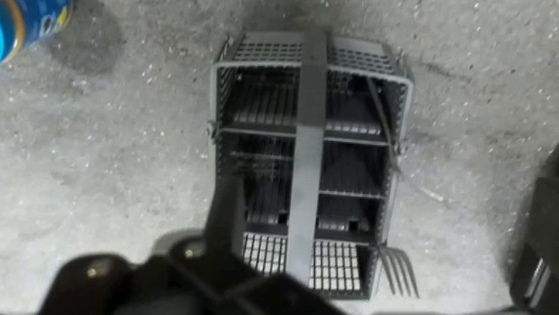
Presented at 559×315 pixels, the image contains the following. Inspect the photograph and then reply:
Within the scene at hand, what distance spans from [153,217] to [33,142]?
5.83 inches

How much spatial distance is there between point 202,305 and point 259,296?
0.69 inches

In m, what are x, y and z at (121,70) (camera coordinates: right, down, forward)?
(-0.154, -0.085, 0.519)

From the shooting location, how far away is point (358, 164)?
1.610 feet

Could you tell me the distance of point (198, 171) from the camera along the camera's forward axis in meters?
0.568

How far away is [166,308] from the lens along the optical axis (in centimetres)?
11.2

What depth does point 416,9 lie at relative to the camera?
0.481 metres

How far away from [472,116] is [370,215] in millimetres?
148

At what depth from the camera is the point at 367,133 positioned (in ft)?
1.424

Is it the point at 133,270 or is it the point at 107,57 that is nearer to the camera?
the point at 133,270

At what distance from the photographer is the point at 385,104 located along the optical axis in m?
0.458

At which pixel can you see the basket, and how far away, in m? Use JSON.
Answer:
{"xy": [309, 153], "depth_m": 0.321}

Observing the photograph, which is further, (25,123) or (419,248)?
(419,248)

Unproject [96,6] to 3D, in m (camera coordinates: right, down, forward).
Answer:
(-0.169, -0.140, 0.490)

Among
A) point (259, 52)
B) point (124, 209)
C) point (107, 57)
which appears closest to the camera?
point (259, 52)

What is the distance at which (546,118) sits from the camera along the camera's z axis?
526 millimetres

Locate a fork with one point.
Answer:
[400,272]

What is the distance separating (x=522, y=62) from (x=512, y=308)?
1.012 feet

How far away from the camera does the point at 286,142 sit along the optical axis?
518 millimetres
